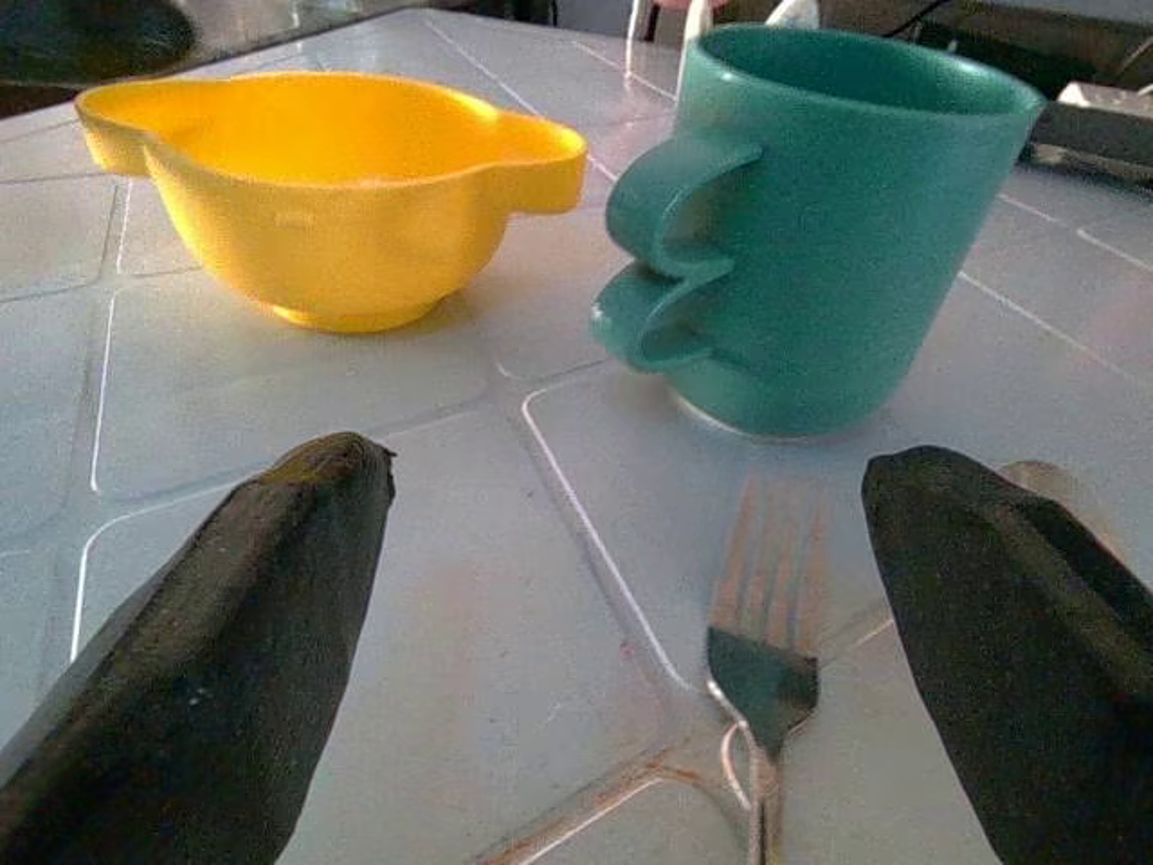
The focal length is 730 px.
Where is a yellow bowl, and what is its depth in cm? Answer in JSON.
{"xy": [343, 197], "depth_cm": 17.6}
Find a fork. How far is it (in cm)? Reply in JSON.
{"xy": [770, 586], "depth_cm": 15.9}
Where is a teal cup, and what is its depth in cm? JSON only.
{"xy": [798, 229], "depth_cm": 15.9}
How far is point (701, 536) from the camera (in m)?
0.170
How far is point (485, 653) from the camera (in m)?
0.142
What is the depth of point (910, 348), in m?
0.186
